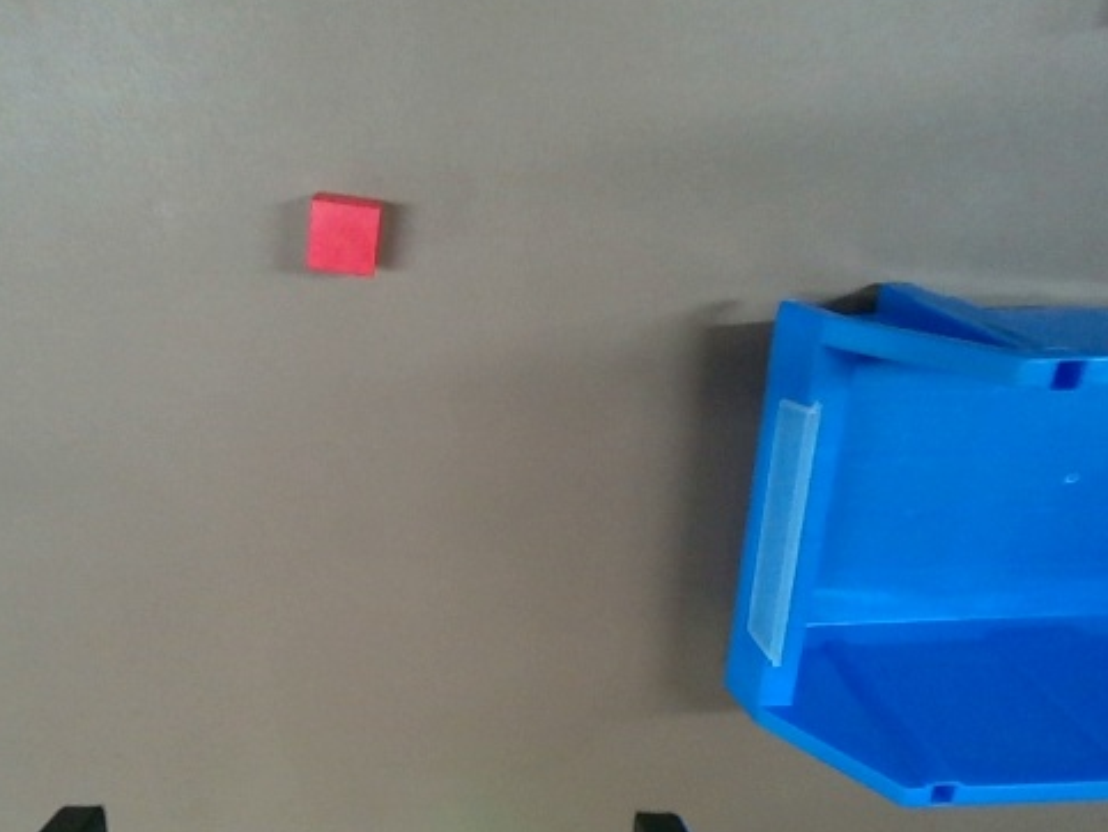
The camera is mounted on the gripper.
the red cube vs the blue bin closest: red cube
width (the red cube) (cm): 3.4
